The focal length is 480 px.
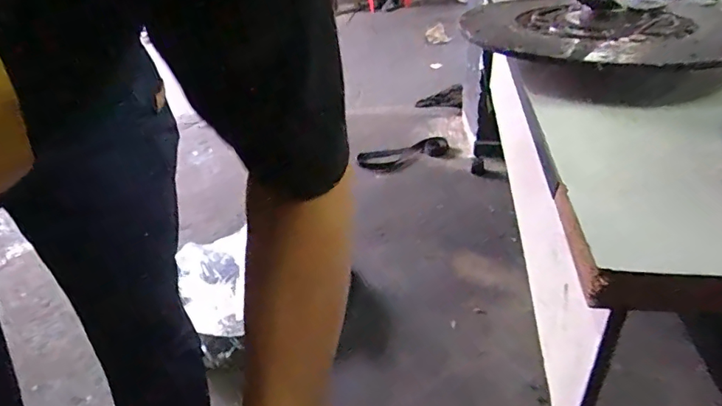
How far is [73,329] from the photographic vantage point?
1.361 meters

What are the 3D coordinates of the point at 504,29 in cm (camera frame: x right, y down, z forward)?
(21.2, -25.6, 69.8)

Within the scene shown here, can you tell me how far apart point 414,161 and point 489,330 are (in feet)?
3.389

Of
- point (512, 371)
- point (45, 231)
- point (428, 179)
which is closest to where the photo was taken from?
point (45, 231)

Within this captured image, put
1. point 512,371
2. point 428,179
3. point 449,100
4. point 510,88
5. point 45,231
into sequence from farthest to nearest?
point 449,100 > point 428,179 > point 510,88 > point 512,371 > point 45,231

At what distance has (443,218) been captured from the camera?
1.865m

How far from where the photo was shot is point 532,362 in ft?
3.672

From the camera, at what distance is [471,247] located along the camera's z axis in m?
1.657

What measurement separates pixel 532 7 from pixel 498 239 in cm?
91.4

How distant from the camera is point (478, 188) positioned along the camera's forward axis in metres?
1.827

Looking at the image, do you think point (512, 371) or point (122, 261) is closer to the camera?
point (122, 261)

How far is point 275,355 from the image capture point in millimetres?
312

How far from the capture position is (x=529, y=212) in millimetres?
999

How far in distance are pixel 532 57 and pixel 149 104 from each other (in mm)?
464

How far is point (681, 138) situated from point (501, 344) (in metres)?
0.820

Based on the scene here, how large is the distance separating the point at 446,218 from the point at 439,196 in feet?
0.407

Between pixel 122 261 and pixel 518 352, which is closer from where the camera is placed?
pixel 122 261

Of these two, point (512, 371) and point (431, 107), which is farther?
point (431, 107)

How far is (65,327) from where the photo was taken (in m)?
1.353

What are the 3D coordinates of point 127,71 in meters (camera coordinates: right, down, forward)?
(-0.249, -0.141, 0.527)

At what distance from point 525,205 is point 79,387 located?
1104 mm

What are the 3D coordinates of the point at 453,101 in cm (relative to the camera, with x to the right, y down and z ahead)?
(52.2, -56.9, 266.5)

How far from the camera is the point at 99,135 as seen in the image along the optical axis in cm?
55.4
